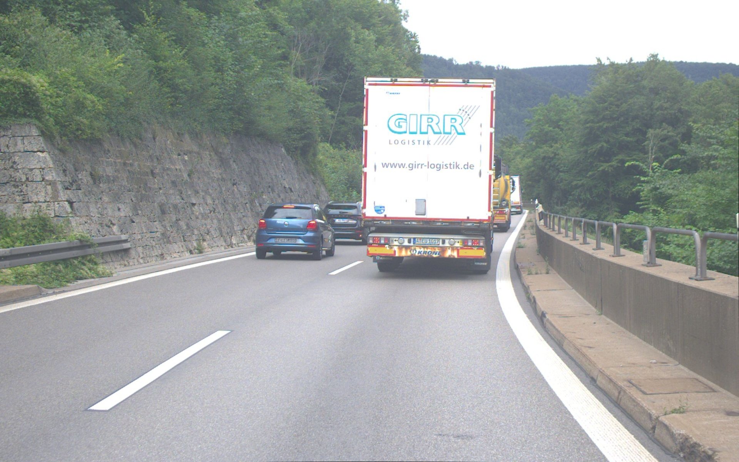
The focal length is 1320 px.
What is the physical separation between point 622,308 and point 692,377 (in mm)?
5012

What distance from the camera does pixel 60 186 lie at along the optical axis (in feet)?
86.3

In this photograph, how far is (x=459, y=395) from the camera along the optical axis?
34.9 ft

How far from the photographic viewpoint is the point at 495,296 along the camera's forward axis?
73.7 ft

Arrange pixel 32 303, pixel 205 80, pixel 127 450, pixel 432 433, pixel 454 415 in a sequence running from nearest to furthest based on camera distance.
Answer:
pixel 127 450 → pixel 432 433 → pixel 454 415 → pixel 32 303 → pixel 205 80

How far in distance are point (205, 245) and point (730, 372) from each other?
26.8m

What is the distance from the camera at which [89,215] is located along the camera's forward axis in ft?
88.7

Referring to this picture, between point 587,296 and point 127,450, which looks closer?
point 127,450

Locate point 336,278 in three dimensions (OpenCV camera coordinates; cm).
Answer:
(-61, 103, 2630)

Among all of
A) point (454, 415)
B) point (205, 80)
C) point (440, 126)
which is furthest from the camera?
point (205, 80)

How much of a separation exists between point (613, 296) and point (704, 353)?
5706 millimetres

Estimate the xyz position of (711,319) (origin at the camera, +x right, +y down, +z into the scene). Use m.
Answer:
(2.67, 0.72, 10.21)

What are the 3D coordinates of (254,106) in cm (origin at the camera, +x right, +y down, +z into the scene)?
(-392, -415, 4618)

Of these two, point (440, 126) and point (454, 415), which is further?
point (440, 126)

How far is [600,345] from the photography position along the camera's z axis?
13246 mm

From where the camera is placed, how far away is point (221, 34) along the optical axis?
148ft

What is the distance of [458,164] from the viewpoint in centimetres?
2487

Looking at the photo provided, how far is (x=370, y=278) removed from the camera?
2661 centimetres

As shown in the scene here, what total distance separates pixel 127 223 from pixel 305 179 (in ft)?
85.6

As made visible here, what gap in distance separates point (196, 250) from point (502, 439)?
26.2 metres

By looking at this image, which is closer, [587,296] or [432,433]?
[432,433]

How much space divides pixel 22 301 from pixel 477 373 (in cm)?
921

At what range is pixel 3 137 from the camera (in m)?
26.0
